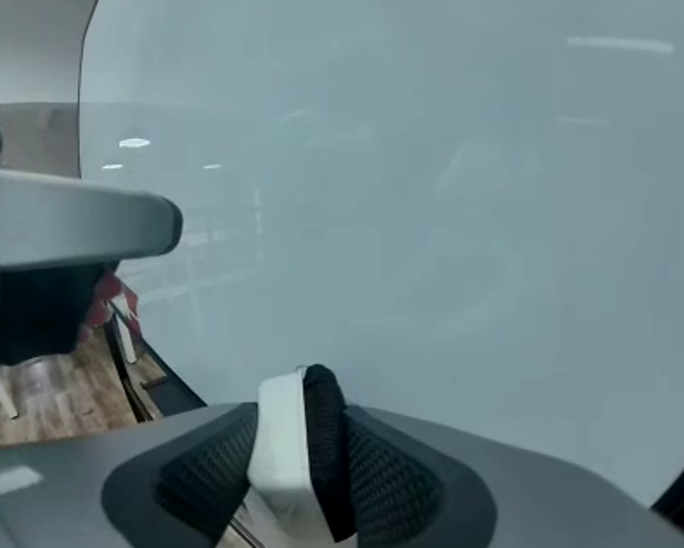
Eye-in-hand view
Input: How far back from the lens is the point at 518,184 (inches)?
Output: 3.2 in
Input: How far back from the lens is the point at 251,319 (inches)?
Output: 7.2 in
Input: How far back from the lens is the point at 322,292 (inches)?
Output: 5.6 in
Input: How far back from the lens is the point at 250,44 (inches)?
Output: 4.9 in
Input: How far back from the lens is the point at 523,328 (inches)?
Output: 3.6 in
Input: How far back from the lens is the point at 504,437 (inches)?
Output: 4.1 in
